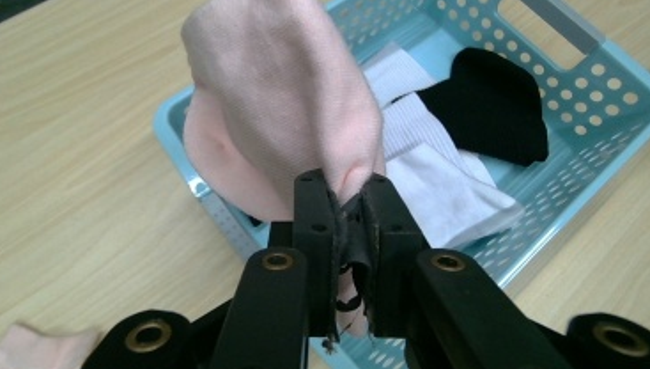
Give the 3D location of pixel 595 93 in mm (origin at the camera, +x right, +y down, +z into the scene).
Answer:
(212, -71, 309)

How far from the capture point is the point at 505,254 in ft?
0.81

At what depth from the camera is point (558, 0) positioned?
0.974ft

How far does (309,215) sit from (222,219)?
14.0 cm

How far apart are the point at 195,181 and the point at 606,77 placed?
1.007 feet

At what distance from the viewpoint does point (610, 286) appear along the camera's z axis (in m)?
0.32

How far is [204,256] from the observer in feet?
0.94

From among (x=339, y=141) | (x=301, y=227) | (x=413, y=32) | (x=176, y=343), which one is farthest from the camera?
(x=413, y=32)

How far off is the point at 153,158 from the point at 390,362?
0.761 feet

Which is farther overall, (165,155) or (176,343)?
(165,155)

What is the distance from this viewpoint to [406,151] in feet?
1.02

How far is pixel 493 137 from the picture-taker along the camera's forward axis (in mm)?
321

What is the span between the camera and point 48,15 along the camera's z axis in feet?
1.12

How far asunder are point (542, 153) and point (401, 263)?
295 millimetres

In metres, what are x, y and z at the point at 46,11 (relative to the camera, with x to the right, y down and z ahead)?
(-0.259, -0.161, 0.341)

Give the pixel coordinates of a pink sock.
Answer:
[286, 94]

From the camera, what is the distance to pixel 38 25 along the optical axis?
0.34 m

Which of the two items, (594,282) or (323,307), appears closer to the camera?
(323,307)
